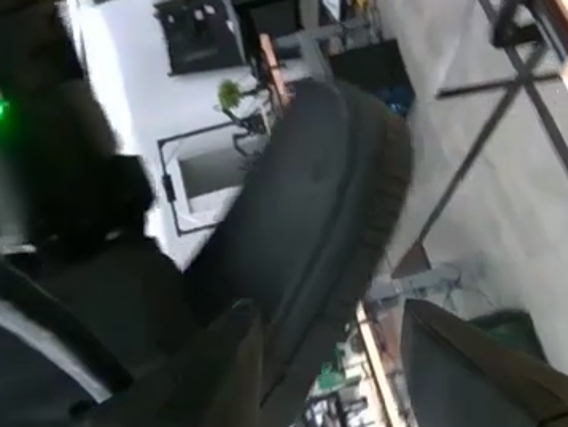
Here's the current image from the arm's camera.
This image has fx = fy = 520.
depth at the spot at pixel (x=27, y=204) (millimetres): 150
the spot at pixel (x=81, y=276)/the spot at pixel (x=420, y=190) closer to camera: spot at pixel (x=81, y=276)
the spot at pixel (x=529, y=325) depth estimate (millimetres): 2748
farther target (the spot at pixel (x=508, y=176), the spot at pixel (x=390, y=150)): spot at pixel (x=508, y=176)
